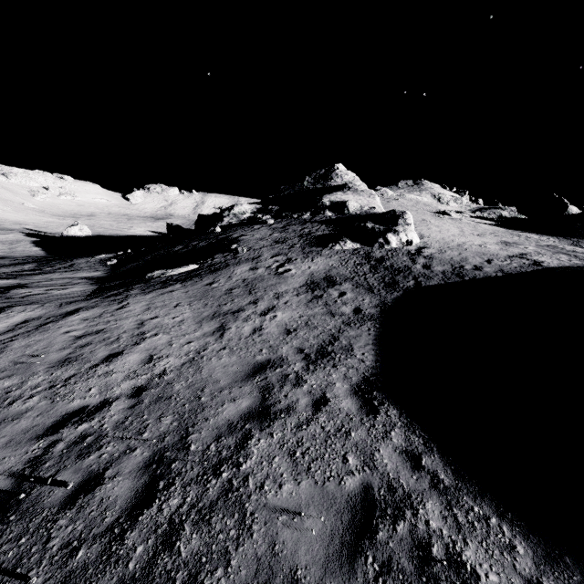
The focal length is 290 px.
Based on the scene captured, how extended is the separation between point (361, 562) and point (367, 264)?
15.6m

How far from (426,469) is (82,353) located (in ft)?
28.6

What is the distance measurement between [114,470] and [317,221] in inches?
1119

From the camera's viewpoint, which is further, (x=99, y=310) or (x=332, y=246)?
(x=332, y=246)

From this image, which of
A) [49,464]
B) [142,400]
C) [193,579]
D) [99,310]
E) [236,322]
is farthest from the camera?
[99,310]

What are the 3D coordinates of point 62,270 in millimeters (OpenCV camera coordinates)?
(-16456, -1538, 20938)

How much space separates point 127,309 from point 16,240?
5654 centimetres

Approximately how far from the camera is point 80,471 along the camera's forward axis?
4.77 metres

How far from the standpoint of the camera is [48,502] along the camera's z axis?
4297 mm

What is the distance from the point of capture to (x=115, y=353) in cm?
812

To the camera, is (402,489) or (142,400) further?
(142,400)

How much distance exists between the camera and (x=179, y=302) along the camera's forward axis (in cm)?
1221

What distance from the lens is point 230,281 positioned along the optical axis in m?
15.0

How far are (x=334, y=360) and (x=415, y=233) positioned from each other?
62.5 feet

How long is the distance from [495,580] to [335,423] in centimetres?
280

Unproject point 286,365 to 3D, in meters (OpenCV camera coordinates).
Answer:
(-0.13, 1.90, 7.57)

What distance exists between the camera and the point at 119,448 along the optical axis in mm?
5172

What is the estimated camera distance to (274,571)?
3354 mm

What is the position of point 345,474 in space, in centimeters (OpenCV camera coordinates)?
(83, 283, 452)

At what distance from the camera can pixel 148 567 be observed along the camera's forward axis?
137 inches

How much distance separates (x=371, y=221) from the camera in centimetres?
2723

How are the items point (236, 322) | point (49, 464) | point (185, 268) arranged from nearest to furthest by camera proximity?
point (49, 464) → point (236, 322) → point (185, 268)

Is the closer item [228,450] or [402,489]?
[402,489]
